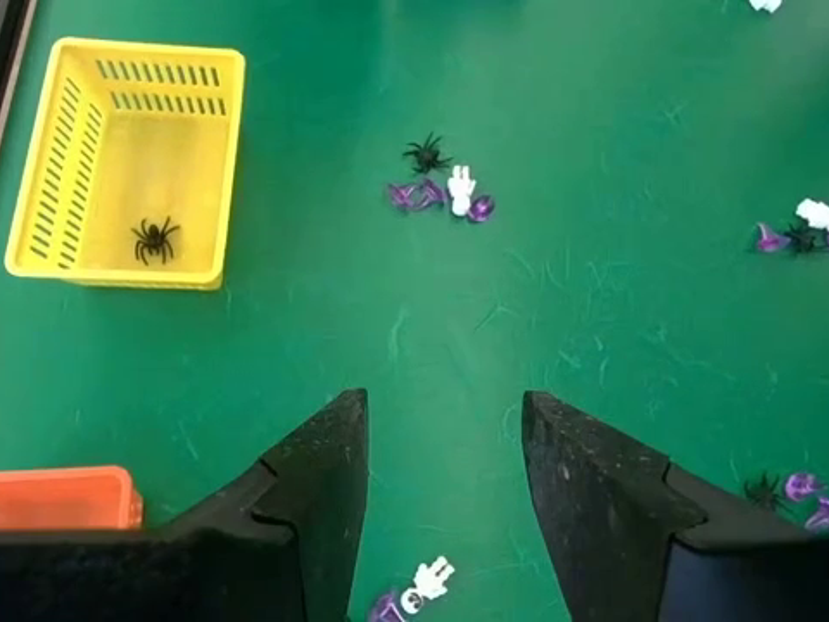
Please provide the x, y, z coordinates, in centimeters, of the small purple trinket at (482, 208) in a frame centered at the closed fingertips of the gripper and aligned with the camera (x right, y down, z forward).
(5.0, -9.5, 28.0)
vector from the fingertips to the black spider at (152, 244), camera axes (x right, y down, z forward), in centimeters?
(-16.7, -6.6, 24.9)
